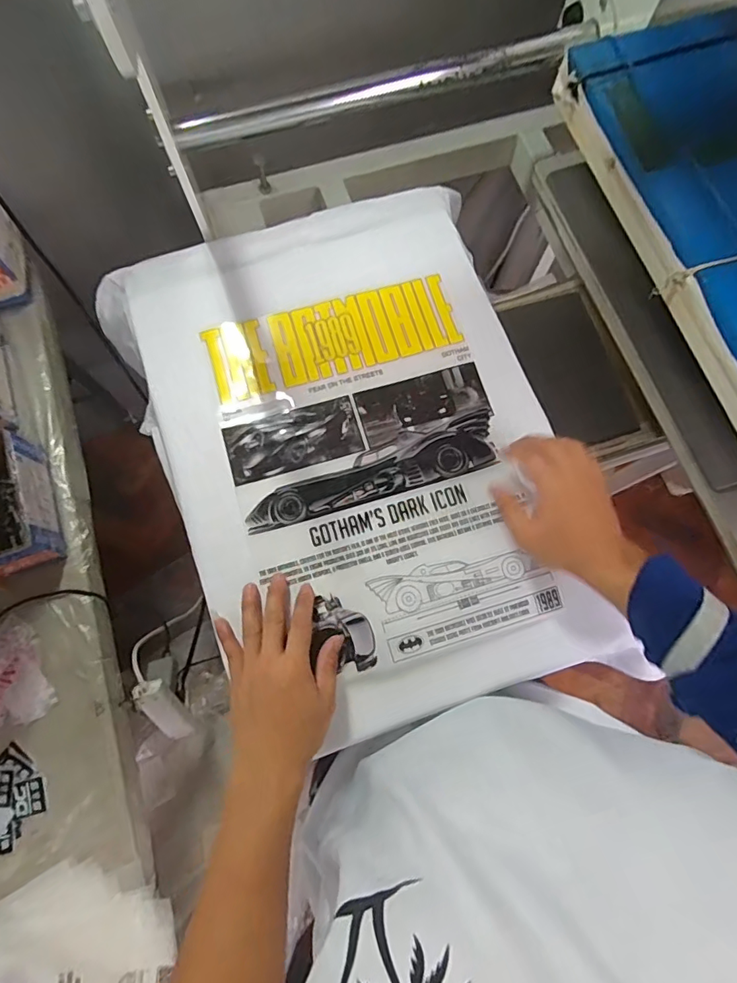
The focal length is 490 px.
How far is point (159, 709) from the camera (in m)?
0.68
